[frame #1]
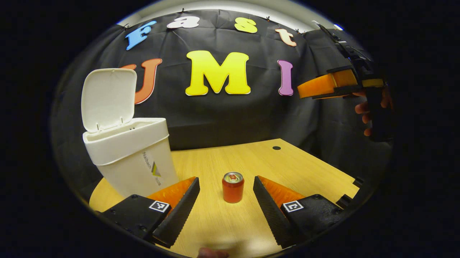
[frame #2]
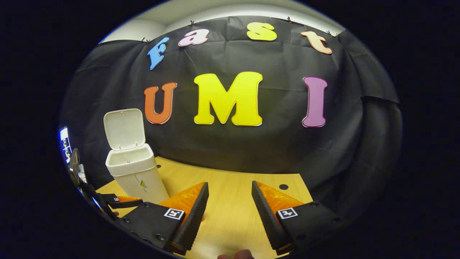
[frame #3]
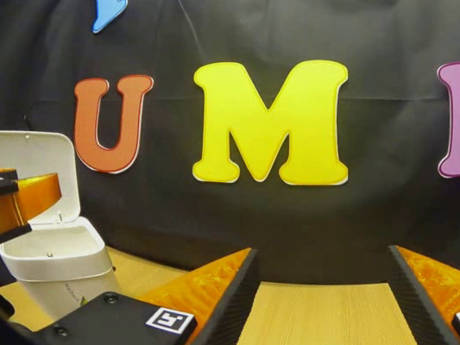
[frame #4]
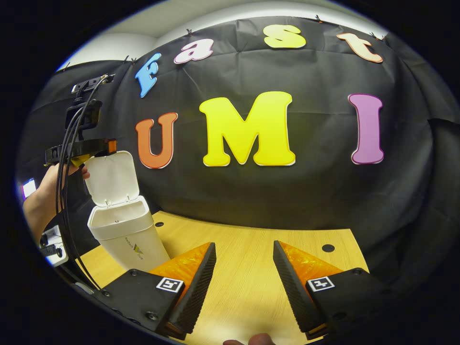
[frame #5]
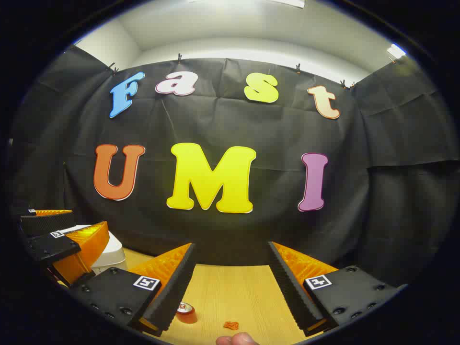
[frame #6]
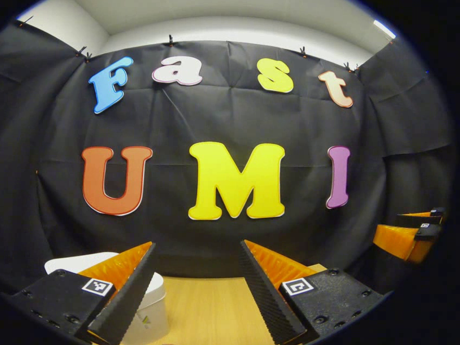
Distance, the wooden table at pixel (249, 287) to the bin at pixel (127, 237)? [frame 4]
Estimated: 40.2 cm.
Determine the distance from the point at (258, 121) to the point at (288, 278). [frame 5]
Somewhere around 71.3 cm.
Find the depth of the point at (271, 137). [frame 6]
The point at (271, 137) sits about 64.1 cm away.
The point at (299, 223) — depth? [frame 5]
Close to 64.6 cm.
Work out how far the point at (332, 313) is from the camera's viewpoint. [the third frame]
The camera is 57.5 cm from the point at (332, 313).
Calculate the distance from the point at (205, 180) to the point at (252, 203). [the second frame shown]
It's about 31.0 cm.
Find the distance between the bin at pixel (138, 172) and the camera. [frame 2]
About 28.1 cm.
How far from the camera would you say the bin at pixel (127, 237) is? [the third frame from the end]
Close to 31.3 cm.
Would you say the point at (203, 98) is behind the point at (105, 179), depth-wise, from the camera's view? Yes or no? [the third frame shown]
No
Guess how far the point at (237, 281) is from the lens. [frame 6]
I'd estimate 59.7 cm.
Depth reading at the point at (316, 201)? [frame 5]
Somewhere near 64.8 cm.
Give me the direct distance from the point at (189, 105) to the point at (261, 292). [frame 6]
It's about 68.7 cm.
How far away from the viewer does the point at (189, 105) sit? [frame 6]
Around 62.3 cm.
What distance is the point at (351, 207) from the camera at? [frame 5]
Estimated at 65.4 cm.
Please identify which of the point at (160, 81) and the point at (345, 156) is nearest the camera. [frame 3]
The point at (345, 156), by the look of it.
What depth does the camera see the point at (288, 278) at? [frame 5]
I'd say 7.5 cm.
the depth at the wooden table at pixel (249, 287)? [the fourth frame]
Estimated at 34.9 cm.
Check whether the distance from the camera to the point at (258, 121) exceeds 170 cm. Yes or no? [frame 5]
No
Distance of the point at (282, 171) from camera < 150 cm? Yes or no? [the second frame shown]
Yes
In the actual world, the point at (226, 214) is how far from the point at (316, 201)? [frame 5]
Roughly 43.9 cm in a straight line.
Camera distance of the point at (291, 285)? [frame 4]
About 7.0 cm from the camera.
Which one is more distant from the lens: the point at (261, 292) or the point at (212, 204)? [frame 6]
The point at (212, 204) is more distant.
